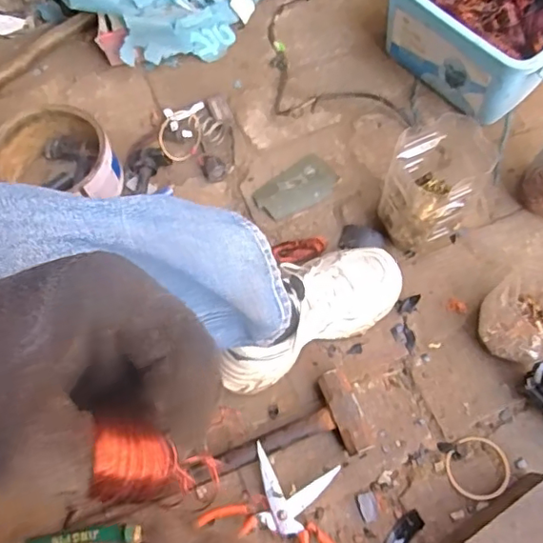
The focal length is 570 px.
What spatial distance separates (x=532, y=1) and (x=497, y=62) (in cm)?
14.9

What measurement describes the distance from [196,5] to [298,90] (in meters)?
0.213

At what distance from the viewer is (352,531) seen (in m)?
0.654

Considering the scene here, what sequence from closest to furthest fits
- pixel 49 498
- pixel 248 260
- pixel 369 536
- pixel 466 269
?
pixel 49 498 < pixel 248 260 < pixel 369 536 < pixel 466 269

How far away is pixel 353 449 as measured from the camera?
0.662m

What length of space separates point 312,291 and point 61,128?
1.481 feet

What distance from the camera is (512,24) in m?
0.756

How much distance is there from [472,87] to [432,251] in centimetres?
23.5

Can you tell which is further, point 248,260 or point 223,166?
point 223,166

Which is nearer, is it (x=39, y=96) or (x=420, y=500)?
(x=420, y=500)

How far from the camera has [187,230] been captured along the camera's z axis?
0.442 meters

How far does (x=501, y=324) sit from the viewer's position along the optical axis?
69.2cm

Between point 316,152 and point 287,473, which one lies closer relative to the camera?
point 287,473

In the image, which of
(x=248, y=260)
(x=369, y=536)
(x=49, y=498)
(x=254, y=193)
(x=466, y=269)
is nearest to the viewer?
(x=49, y=498)

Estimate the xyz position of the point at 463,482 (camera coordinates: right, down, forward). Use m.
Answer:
(0.226, 0.248, 0.664)

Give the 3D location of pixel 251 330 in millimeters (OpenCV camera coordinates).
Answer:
(-18, 55, 538)

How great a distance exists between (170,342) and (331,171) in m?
0.657

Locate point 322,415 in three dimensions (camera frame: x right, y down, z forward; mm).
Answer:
(61, 171, 677)

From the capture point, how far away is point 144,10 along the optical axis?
0.858m

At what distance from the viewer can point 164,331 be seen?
181 mm

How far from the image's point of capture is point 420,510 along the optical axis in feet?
2.153

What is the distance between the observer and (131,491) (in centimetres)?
16.8
